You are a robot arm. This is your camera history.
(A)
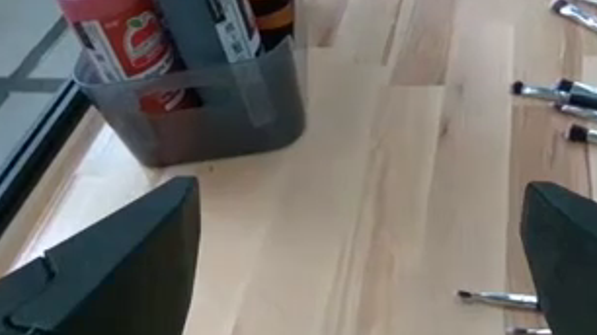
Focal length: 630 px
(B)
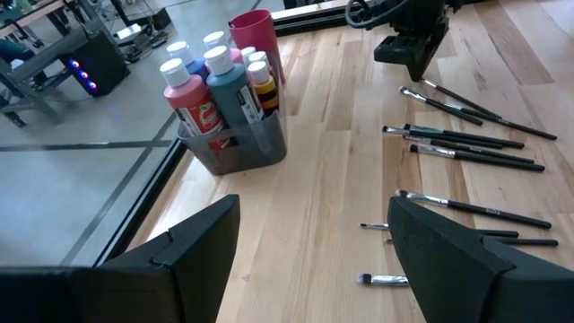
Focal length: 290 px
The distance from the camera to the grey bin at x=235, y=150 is 39.2cm.
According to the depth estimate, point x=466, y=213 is 29.3cm from the camera.
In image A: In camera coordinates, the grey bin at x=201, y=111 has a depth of 39.4cm.
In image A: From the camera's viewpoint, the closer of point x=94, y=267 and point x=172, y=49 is point x=94, y=267.
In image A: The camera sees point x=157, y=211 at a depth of 9.1cm.
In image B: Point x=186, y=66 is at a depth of 37.2cm.
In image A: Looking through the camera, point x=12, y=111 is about 204.7cm away.
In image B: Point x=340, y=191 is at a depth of 35.4cm.
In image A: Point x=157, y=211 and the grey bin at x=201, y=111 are 30.8cm apart.
